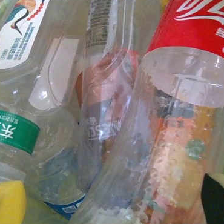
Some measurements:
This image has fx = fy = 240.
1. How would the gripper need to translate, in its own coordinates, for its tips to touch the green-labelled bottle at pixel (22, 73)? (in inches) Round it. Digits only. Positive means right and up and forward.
(-2, 1, 3)
